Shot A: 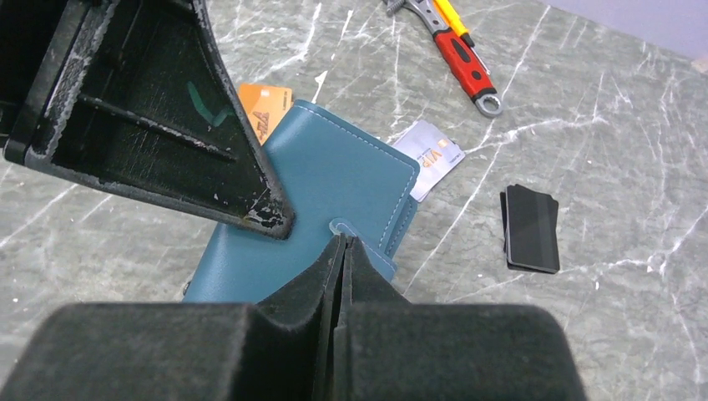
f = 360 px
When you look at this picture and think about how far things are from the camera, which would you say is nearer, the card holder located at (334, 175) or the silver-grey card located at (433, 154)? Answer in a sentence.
Between the card holder located at (334, 175) and the silver-grey card located at (433, 154), the one closer to the camera is the card holder.
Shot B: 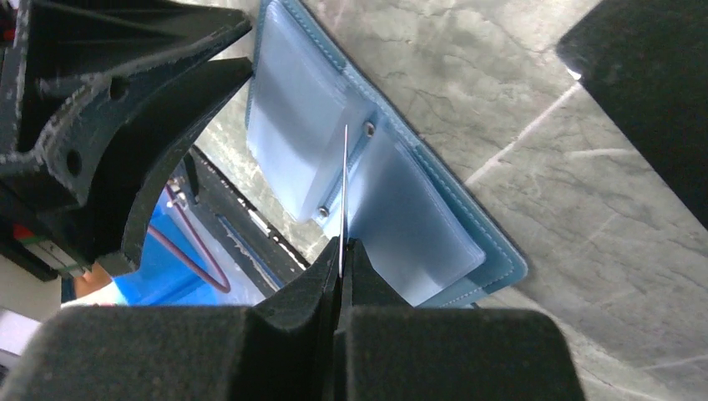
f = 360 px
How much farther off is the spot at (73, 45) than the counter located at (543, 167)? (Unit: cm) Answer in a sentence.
From the viewpoint, the spot at (73, 45) is farther than the counter located at (543, 167) by approximately 3.1 centimeters.
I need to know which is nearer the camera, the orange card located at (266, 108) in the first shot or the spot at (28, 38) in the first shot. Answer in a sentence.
Measured from the camera, the closer of the orange card located at (266, 108) in the first shot and the spot at (28, 38) in the first shot is the spot at (28, 38) in the first shot.
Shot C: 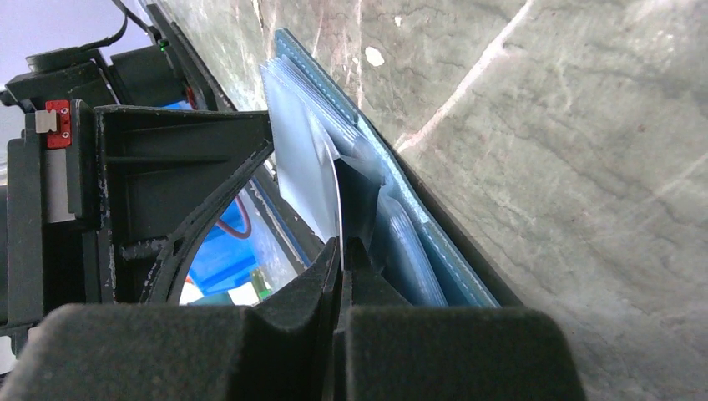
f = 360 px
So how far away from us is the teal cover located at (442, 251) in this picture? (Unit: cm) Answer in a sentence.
The teal cover located at (442, 251) lies at roughly 10.3 centimeters from the camera.
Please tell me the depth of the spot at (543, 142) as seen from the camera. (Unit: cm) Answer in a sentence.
The spot at (543, 142) has a depth from the camera of 6.6 centimeters.
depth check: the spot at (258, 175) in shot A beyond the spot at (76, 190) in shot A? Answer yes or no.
no
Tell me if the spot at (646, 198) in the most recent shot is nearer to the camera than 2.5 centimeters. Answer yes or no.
no
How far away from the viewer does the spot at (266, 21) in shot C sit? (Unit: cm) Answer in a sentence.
The spot at (266, 21) in shot C lies at roughly 15.5 centimeters from the camera.
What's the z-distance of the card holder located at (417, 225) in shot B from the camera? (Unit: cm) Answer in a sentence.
In camera coordinates, the card holder located at (417, 225) in shot B has a depth of 14.9 centimeters.
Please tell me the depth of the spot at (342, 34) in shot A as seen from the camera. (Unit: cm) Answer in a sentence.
The distance from the camera to the spot at (342, 34) in shot A is 44.6 centimeters.
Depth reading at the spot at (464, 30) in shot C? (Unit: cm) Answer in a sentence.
The estimated depth of the spot at (464, 30) in shot C from the camera is 7.0 centimeters.
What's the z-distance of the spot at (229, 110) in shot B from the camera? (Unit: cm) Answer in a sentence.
The distance from the camera to the spot at (229, 110) in shot B is 25.1 centimeters.
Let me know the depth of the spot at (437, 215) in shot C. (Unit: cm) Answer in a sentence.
Looking through the camera, the spot at (437, 215) in shot C is about 10.6 centimeters away.
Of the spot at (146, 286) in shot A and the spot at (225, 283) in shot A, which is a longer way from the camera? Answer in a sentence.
Seen from the camera, of the spot at (146, 286) in shot A and the spot at (225, 283) in shot A the further one is the spot at (146, 286) in shot A.
